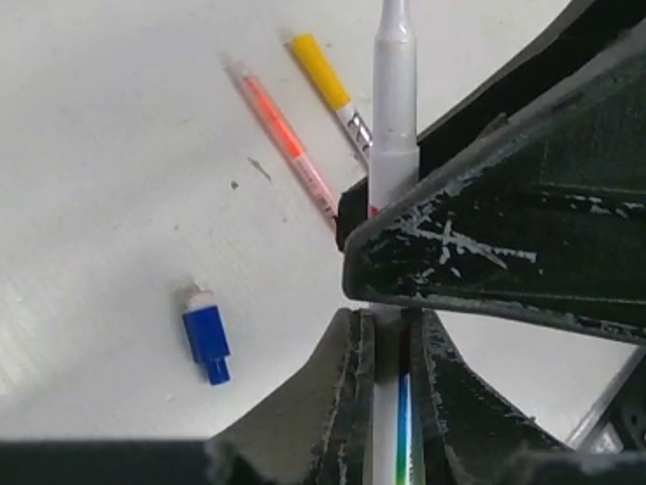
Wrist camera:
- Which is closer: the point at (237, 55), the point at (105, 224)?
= point at (105, 224)
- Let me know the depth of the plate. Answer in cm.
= not visible
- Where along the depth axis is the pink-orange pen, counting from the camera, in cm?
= 34.2
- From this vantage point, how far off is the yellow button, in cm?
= no yellow button visible
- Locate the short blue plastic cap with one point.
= (205, 340)
